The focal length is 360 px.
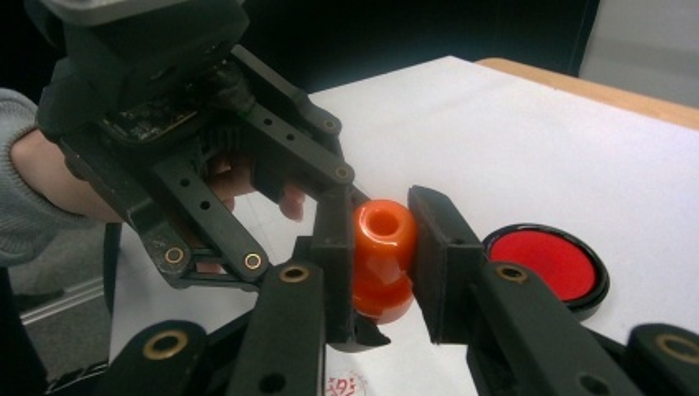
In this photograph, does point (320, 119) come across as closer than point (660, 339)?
No

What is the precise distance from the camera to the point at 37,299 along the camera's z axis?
1209 mm

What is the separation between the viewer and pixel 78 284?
1243 mm

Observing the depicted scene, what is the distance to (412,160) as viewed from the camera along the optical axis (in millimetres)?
340

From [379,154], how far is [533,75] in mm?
325

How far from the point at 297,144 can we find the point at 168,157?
0.043 metres

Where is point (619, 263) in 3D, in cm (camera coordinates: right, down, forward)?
(16.6, 4.0, 21.8)

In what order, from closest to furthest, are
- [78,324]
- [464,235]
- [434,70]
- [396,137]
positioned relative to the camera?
[464,235] < [396,137] < [434,70] < [78,324]

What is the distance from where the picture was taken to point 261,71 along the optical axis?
0.136 m

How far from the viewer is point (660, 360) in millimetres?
51

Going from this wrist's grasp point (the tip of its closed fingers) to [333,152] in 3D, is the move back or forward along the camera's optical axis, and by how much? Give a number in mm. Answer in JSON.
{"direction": "forward", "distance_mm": 30}

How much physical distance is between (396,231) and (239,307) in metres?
0.167

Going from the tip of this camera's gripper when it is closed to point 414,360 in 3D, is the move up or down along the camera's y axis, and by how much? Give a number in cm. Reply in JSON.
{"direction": "down", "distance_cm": 7.7}

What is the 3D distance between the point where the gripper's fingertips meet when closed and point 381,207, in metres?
0.021

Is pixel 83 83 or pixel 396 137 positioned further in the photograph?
pixel 396 137

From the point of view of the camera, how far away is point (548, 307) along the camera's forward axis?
0.191 ft

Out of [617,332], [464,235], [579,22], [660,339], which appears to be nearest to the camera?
[660,339]

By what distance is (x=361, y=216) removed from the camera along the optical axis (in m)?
0.090

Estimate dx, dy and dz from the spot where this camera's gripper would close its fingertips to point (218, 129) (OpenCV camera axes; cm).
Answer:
(-5.6, -3.1, 1.6)

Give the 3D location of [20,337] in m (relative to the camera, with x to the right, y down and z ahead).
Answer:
(-0.317, 0.135, 0.344)

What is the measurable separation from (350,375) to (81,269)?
1.496 meters

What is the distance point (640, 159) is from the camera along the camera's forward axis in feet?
0.989

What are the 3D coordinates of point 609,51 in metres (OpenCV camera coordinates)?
(1.053, -0.589, 1.438)

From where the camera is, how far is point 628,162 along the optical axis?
11.83 inches

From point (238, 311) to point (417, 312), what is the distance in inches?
4.31

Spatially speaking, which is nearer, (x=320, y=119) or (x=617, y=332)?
(x=320, y=119)

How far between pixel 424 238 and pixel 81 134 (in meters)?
0.105
